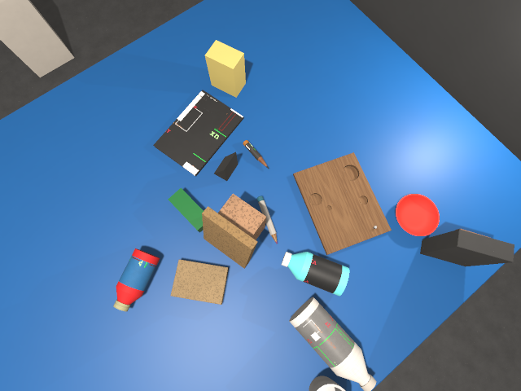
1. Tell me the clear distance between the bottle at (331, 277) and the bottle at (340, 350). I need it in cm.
2
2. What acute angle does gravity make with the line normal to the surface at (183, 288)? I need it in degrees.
0
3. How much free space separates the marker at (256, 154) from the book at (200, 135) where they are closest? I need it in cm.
4
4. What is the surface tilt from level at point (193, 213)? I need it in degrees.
0
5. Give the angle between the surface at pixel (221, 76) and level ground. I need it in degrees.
90
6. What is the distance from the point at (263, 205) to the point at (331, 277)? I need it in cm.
21
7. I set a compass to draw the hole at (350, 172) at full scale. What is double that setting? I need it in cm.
4
